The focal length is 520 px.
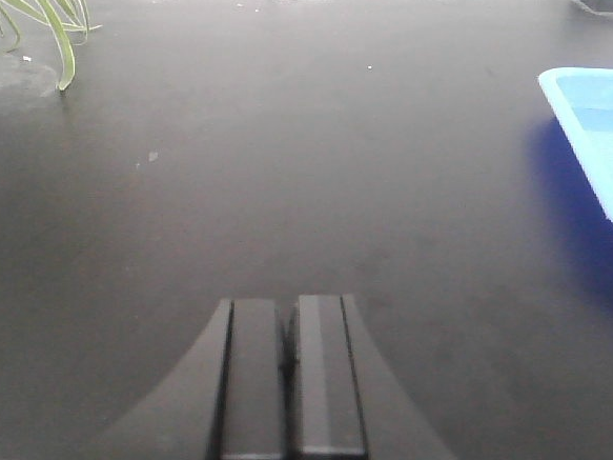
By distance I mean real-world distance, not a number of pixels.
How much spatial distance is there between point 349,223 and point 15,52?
19.70 inches

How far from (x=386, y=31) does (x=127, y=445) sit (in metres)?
0.66

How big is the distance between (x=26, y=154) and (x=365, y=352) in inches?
16.60

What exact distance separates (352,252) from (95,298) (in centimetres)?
15.9

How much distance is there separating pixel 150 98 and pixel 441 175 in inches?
11.59

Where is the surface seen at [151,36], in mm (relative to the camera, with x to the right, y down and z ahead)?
(-198, -248, 647)

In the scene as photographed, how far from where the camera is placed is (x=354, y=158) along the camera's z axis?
42.2cm

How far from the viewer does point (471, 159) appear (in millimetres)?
420

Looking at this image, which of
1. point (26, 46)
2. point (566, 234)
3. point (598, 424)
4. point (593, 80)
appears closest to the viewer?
point (598, 424)

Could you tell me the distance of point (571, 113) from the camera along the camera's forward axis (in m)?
0.41

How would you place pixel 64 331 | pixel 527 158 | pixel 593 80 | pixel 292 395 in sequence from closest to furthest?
pixel 292 395
pixel 64 331
pixel 527 158
pixel 593 80

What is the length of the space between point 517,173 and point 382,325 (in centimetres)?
19.3

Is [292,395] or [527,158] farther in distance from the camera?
[527,158]

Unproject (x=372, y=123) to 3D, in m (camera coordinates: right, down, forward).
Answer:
(0.060, -0.096, 0.468)

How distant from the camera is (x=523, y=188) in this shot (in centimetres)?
38.9

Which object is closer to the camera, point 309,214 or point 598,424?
point 598,424

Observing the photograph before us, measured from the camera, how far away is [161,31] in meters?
0.66

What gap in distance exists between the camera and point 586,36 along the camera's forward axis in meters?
0.64

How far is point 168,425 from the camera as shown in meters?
0.07

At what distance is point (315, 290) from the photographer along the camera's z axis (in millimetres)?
305

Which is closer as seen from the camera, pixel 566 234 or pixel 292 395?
pixel 292 395

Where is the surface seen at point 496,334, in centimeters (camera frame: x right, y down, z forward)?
(10.1, 5.5, 28.5)

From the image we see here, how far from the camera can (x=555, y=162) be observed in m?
0.42
